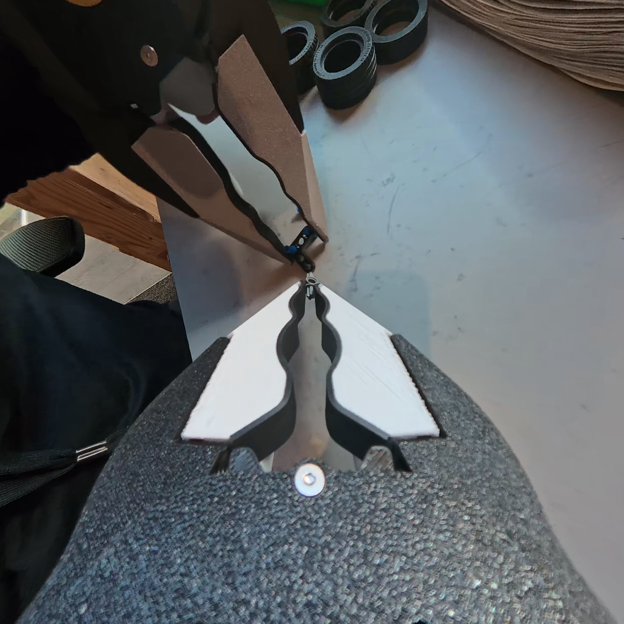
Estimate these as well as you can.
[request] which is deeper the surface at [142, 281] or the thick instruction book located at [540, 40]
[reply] surface at [142, 281]
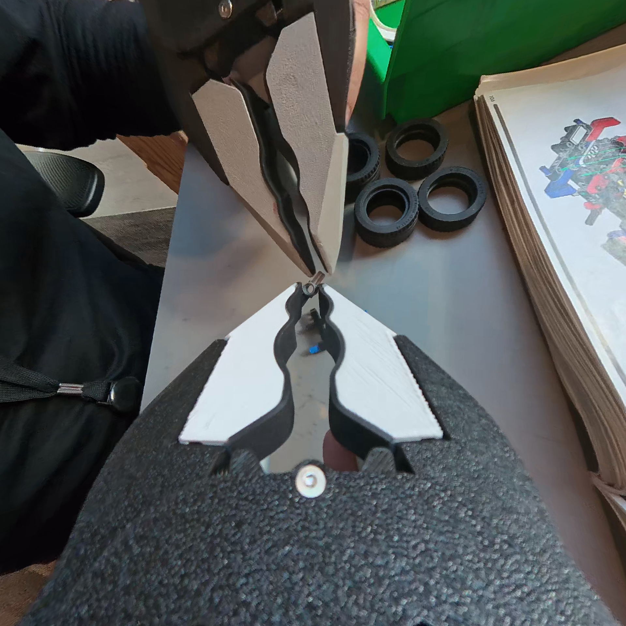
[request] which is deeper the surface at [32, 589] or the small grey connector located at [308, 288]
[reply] surface at [32, 589]
